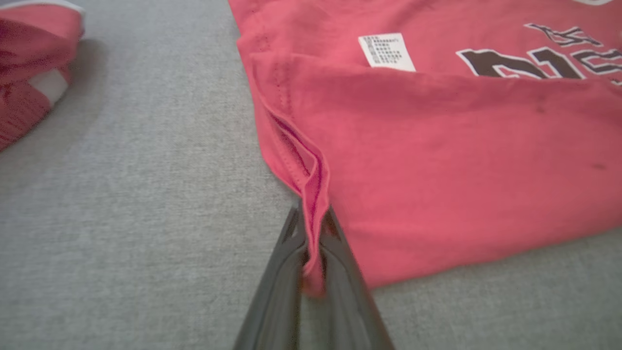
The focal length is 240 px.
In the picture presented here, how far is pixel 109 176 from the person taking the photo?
107mm

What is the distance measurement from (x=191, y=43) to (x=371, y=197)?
6.26 inches

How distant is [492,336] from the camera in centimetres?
8.4

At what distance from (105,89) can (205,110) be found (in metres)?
0.067

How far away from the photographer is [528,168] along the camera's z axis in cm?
11.0

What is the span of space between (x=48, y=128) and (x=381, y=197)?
0.577 ft

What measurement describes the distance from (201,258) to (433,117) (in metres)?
0.128

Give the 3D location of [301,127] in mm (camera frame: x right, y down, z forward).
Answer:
(-5, -28, 114)

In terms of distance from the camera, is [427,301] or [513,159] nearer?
[427,301]

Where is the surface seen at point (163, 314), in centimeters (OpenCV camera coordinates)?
(-5.3, 4.6, 8.3)

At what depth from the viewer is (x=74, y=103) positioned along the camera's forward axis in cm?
12.9

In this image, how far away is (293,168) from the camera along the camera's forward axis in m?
0.104

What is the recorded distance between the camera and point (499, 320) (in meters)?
0.086

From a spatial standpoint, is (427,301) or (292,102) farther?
(292,102)

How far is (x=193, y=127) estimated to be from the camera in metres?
0.121

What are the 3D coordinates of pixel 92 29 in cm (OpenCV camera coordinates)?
(-17.0, -12.1, 17.4)

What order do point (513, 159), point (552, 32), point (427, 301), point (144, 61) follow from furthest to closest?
point (552, 32)
point (144, 61)
point (513, 159)
point (427, 301)

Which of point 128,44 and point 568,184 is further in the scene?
point 128,44

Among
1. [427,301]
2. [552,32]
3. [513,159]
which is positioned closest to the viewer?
[427,301]

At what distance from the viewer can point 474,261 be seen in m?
0.093

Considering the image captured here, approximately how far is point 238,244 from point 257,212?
1.5 cm

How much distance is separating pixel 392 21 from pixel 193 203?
18.1 centimetres

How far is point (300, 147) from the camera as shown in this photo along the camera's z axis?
0.107m
